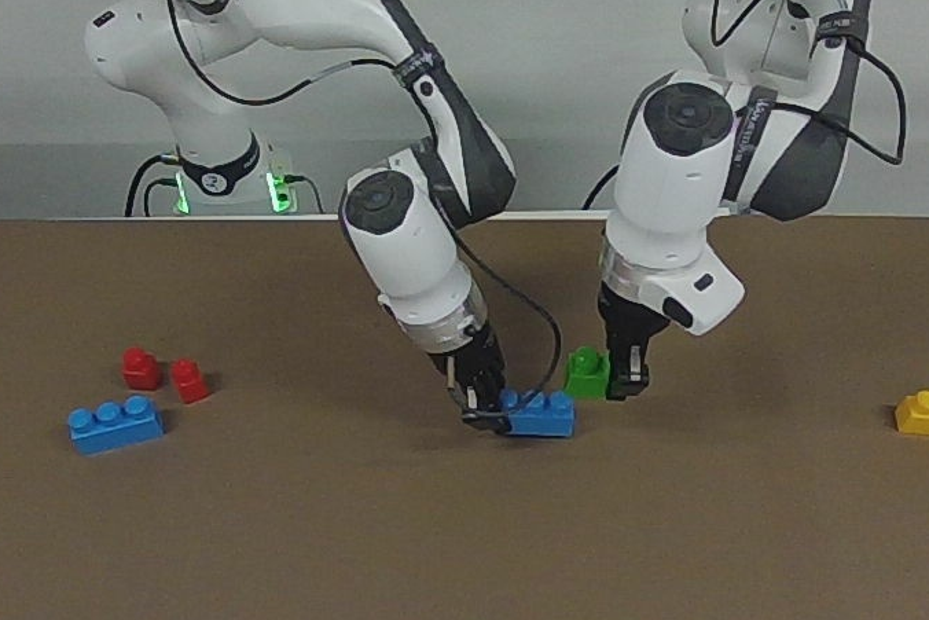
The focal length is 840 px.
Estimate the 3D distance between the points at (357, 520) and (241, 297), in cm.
38.0
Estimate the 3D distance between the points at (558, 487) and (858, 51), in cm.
53.9
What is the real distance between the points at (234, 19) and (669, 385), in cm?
74.7
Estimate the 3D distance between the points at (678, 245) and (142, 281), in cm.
78.3
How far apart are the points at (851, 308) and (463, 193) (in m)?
0.612
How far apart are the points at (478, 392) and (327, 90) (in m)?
1.112
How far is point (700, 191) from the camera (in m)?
0.655
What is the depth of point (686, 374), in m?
1.085
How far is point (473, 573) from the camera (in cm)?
92.2
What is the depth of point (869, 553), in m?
0.941
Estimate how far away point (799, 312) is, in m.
1.138
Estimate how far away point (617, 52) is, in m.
1.751
